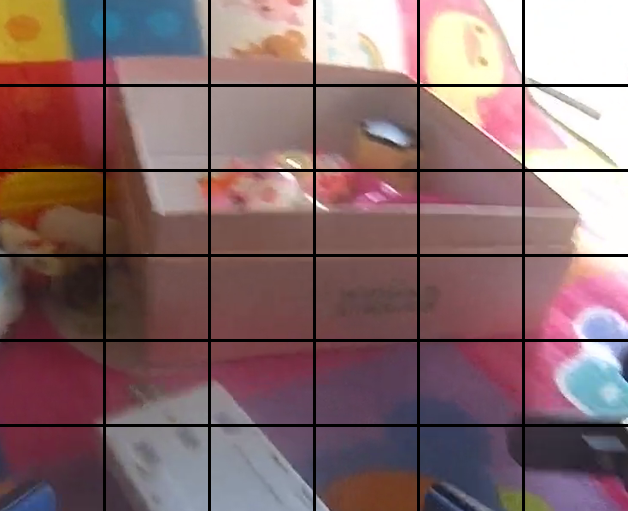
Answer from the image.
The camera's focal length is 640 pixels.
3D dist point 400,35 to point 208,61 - 238 mm
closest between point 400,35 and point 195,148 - Point 195,148
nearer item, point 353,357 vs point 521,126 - Point 353,357
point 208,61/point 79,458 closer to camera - Point 79,458
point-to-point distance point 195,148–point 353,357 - 191 mm
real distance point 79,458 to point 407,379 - 136 mm
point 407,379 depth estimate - 263 mm
